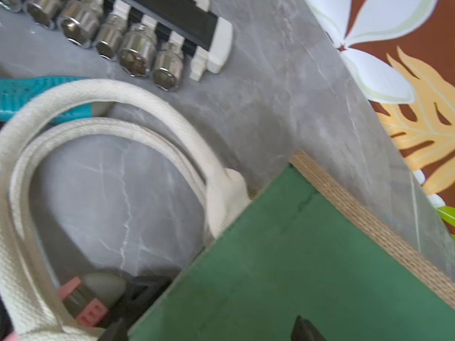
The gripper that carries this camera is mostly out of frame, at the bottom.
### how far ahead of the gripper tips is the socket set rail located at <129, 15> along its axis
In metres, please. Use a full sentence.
Along the tool axis, the socket set rail located at <129, 15> sits beyond the tool tip by 0.194 metres.

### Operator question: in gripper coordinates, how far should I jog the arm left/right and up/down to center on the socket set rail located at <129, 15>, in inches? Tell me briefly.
It's 2.6 inches to the left and 4.8 inches up.

